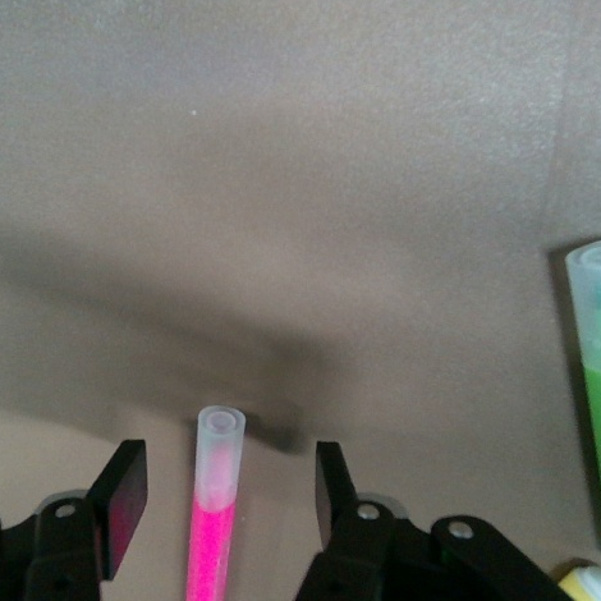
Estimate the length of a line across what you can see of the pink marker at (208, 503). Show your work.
Physical span ≈ 1.5 cm
Edges: (192, 502), (235, 505)
Apparent span = sqrt((235 - 192)^2 + (505 - 502)^2) = 43 px
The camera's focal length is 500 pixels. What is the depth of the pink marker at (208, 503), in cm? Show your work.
Depth = focal length * physical span / apparent span = 500 * 1.5 / 43 = 17.4 cm
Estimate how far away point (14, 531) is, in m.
0.115
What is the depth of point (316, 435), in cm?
16.5
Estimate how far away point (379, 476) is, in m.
0.170
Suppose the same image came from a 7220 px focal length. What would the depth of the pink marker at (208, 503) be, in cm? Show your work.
Depth = focal length * physical span / apparent span = 7220 * 1.5 / 43 = 251.9 cm
